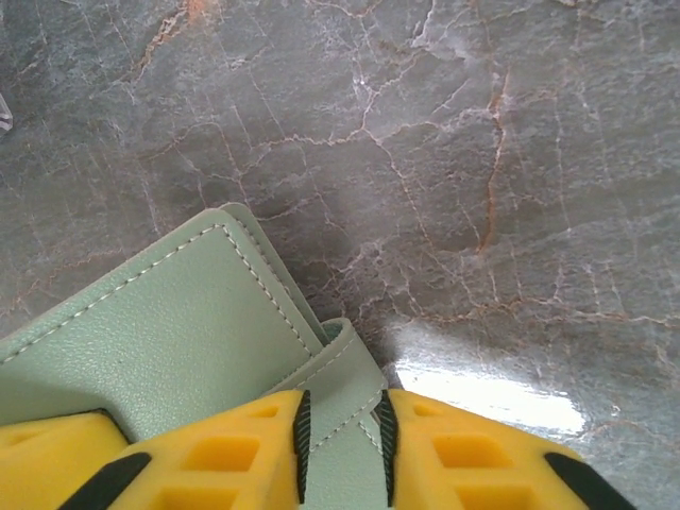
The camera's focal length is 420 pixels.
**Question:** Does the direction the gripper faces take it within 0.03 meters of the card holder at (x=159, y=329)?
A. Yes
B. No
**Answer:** B

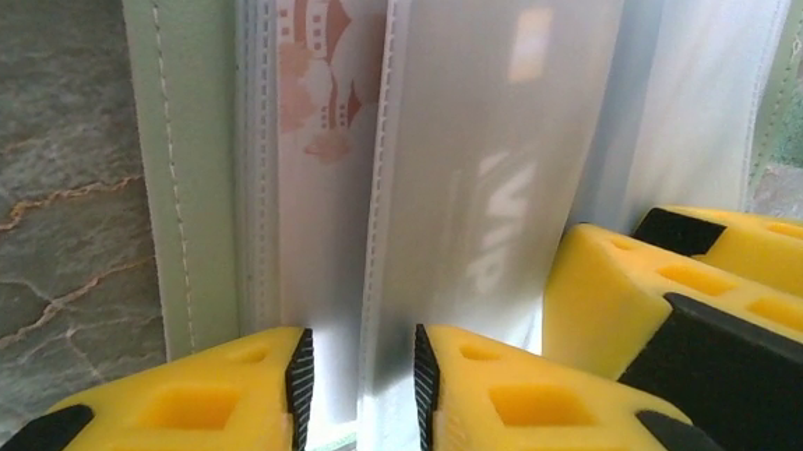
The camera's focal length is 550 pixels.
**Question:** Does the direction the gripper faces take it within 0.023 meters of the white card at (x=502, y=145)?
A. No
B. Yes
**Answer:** A

